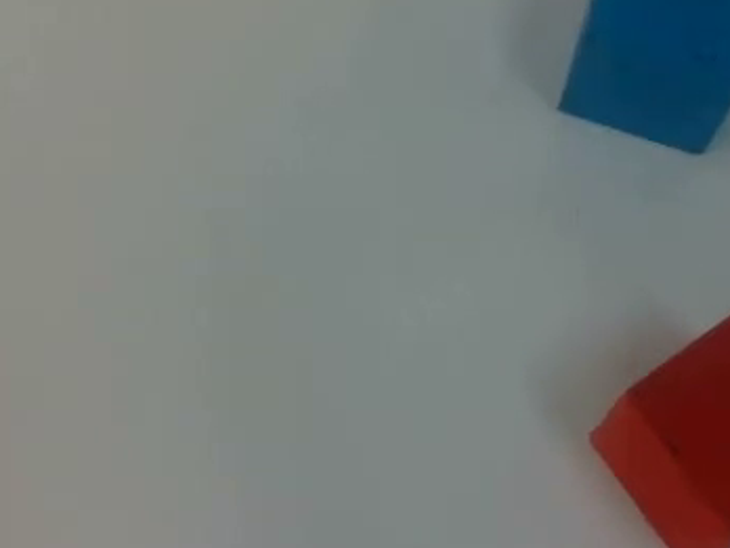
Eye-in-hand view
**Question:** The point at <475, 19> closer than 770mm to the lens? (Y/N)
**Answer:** Y

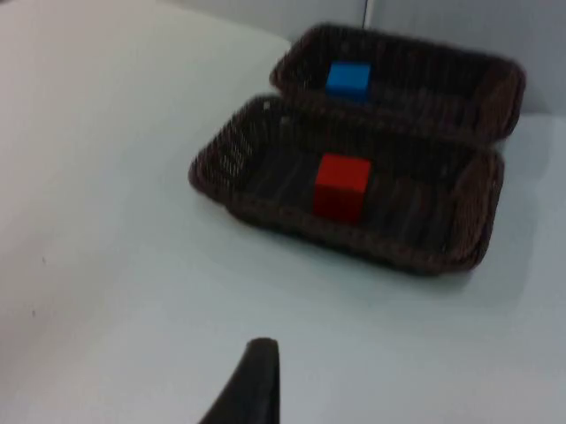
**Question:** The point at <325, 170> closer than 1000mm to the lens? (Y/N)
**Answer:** Y

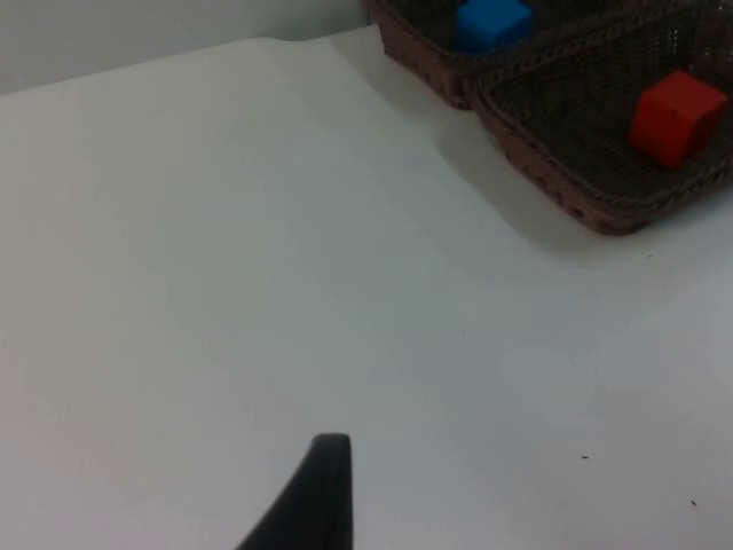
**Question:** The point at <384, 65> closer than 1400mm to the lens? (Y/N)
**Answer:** Y

